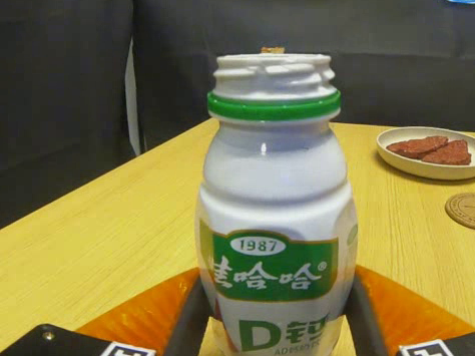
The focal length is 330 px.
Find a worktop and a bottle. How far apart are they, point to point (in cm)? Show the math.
Worktop: at (82, 249), depth ≈ 24.5 cm
Bottle: at (277, 220), depth ≈ 8.8 cm
Offset across the image ≈ 20.3 cm
Depth offset = 24.5 - 8.8 = 15.7 cm
Distance = sqrt(offset across the image^2 + depth offset^2) = sqrt(20.3^2 + 15.7^2) = 25.7 cm
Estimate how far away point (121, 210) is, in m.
0.322
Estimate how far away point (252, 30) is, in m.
0.749
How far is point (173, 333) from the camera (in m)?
0.083
